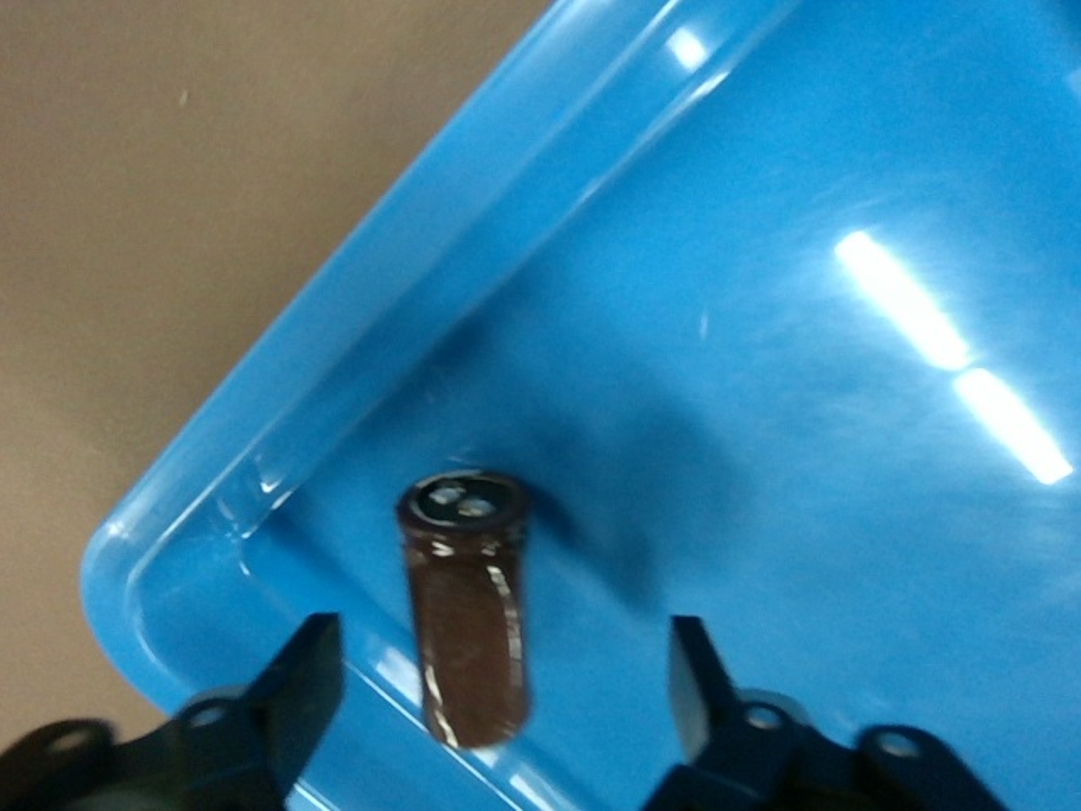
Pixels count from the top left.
**Looking at the brown electrolytic capacitor, how wide is it, in cm? Leave out the unit.**
2.5

**How long is the brown electrolytic capacitor at its longest point, in cm? Leave out the unit.**
6.6

